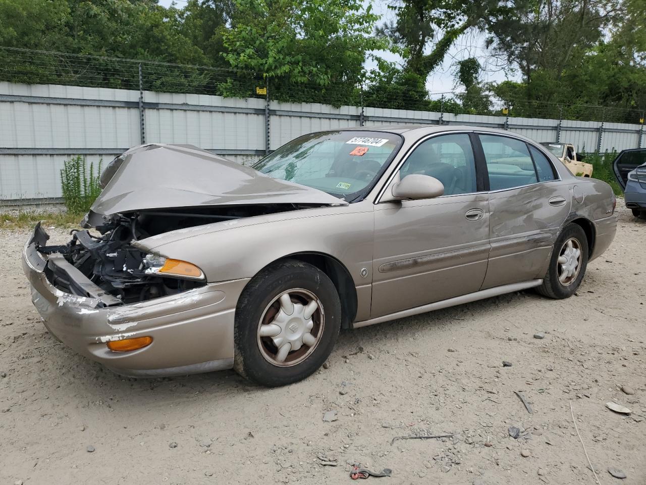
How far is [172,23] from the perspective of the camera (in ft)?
65.1

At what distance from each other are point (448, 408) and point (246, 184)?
1803 mm

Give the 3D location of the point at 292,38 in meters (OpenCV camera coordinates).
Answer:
(-0.68, -4.54, 12.34)

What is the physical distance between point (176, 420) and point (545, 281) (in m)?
3.44

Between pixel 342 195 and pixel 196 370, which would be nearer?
pixel 196 370

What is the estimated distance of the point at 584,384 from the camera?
3.40m

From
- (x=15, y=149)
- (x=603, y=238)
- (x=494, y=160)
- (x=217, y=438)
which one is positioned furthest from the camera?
(x=15, y=149)

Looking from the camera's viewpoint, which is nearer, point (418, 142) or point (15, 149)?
point (418, 142)

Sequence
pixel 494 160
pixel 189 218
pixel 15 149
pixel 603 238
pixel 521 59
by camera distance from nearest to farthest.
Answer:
pixel 189 218
pixel 494 160
pixel 603 238
pixel 15 149
pixel 521 59

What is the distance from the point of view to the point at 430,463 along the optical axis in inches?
102

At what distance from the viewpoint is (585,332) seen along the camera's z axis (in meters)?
4.30

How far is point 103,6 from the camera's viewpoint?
18.0 meters

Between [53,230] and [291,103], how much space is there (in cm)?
603

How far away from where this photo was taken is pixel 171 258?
2.80 meters

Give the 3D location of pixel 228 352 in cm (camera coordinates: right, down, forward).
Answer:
(-51, 59, 300)

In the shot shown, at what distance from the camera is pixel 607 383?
11.3 feet

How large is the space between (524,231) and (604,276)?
217 cm

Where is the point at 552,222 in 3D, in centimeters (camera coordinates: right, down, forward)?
(196, -17, 473)

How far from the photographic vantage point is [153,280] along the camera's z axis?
289cm

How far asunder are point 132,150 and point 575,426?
10.8 feet

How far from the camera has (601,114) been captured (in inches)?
849

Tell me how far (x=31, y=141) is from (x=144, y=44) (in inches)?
396
